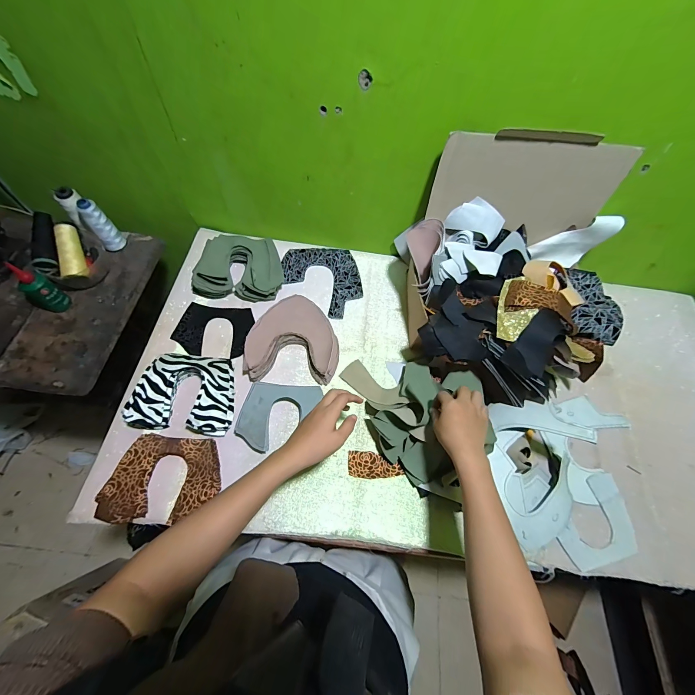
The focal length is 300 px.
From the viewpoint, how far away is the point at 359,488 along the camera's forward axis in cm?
51.5

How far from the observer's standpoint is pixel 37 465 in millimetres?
1115

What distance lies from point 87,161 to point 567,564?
3.751 feet

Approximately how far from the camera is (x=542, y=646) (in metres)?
0.28

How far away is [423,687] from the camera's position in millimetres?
687

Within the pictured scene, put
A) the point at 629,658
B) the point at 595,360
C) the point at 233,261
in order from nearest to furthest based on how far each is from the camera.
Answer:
the point at 595,360 → the point at 233,261 → the point at 629,658

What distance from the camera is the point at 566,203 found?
21.64 inches

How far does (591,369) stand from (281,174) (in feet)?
2.22

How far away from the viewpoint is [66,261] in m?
0.59

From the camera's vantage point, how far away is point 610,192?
20.70 inches

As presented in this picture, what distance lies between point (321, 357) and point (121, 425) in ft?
1.19

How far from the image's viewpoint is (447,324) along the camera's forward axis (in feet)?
1.69

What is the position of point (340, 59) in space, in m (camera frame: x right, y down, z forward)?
(-0.009, -0.403, 0.427)

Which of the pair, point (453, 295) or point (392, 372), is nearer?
point (453, 295)

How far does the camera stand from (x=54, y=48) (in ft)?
1.50

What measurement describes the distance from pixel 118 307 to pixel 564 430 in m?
0.85

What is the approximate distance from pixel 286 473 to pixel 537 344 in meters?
0.41

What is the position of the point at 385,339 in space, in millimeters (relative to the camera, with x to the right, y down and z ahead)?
(81, -16, 643)

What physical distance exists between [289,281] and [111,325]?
1.202 ft

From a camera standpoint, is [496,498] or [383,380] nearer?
[496,498]

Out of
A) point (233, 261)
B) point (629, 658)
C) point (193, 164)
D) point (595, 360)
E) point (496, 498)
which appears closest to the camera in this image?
point (496, 498)

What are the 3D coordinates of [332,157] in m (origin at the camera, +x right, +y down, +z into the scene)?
(-0.027, -0.341, 0.547)

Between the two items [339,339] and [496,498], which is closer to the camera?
[496,498]
